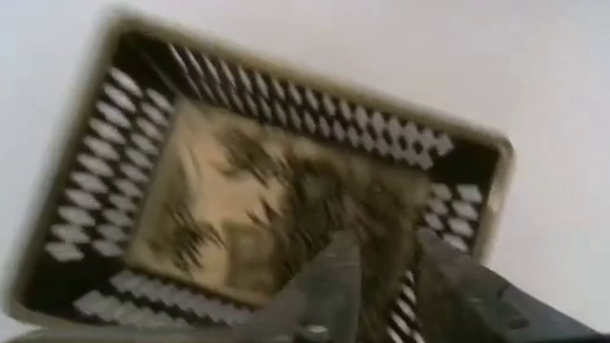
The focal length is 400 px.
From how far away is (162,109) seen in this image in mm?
188

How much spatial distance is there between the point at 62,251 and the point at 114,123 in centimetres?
5.1

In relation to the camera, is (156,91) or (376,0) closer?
(156,91)

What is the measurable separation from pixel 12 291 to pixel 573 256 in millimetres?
243

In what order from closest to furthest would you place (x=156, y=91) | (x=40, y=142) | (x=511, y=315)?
(x=511, y=315), (x=156, y=91), (x=40, y=142)

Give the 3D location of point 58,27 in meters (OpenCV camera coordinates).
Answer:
(-0.119, -0.070, 0.204)

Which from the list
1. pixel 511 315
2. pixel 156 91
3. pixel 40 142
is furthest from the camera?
pixel 40 142

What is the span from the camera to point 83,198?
15.7 centimetres

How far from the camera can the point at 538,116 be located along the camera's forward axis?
19.9cm

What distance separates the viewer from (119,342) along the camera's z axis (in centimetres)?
3.6

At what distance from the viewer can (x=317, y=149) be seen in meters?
0.196

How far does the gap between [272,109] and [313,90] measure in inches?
1.36

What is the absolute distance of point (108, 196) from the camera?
17.1 centimetres

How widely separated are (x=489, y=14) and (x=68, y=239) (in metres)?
0.219

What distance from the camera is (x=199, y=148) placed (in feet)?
0.646

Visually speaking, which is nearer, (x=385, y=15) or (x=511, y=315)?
(x=511, y=315)

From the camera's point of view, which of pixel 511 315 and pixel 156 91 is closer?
pixel 511 315

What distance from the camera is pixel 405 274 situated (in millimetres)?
190

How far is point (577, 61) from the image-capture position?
20.1cm

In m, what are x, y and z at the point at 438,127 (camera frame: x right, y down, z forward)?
(0.050, -0.016, 0.145)

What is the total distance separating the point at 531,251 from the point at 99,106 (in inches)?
8.08

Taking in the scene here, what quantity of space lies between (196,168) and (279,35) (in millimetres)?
78

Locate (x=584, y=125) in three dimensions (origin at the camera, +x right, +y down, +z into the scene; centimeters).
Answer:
(14.7, -2.4, 19.8)
